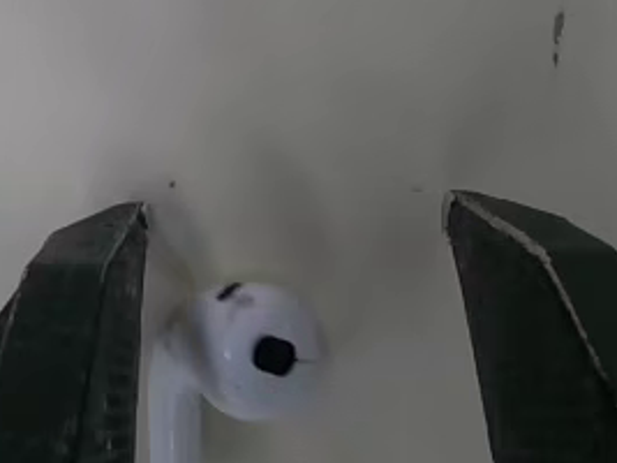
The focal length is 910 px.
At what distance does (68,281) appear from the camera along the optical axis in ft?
0.243

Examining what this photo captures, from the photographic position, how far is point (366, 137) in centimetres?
10.3

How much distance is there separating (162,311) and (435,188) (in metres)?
0.035

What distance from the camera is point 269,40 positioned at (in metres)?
0.097

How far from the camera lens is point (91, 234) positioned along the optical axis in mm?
82

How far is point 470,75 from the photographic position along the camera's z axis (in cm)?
10.2

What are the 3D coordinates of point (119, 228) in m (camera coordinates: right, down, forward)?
(-0.017, 0.000, 0.082)

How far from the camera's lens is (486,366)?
0.091m

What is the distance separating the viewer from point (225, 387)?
9.7 centimetres

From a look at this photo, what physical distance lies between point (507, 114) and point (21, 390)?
6.3 cm

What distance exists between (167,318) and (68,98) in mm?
26

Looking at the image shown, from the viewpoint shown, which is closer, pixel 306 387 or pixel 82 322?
pixel 82 322

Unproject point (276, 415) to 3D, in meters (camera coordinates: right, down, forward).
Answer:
(-0.004, 0.020, 0.103)

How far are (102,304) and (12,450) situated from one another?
0.049 ft

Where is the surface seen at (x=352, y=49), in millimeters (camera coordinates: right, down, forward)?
(5, -20, 99)

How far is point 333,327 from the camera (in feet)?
0.361

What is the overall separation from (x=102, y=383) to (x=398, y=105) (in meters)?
0.048

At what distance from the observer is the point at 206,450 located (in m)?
0.109
